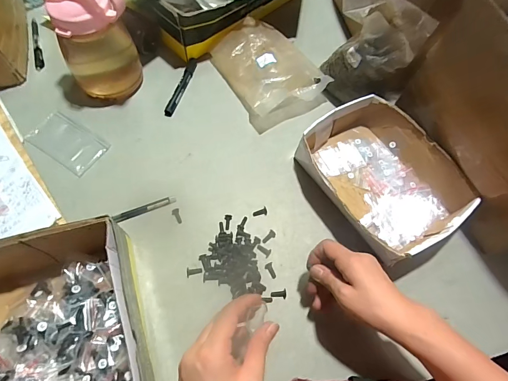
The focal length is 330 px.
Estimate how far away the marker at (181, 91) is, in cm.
60.8
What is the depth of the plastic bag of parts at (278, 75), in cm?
61.9
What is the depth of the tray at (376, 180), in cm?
52.8
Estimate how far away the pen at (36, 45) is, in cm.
63.6
